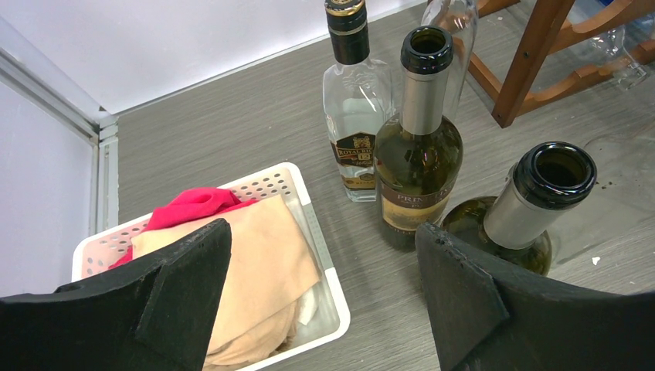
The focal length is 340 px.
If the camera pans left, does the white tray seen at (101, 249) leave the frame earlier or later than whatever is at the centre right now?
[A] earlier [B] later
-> B
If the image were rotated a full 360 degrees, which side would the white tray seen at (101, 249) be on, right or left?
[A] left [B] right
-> A
